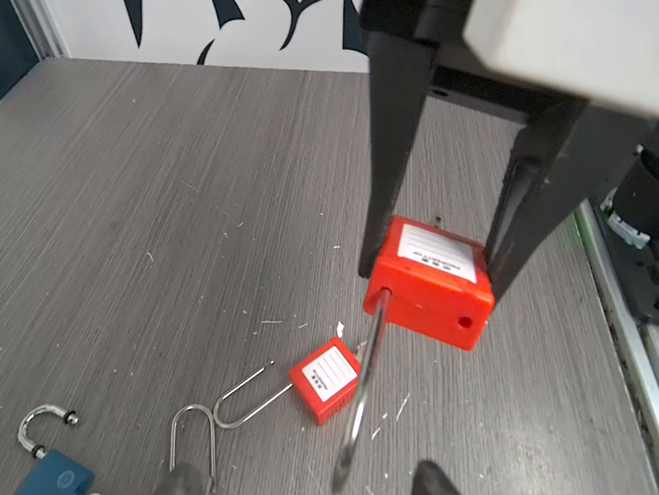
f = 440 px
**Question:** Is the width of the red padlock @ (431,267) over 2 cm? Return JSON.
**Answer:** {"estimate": true}

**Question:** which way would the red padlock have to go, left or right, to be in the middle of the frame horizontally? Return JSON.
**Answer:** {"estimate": "left"}

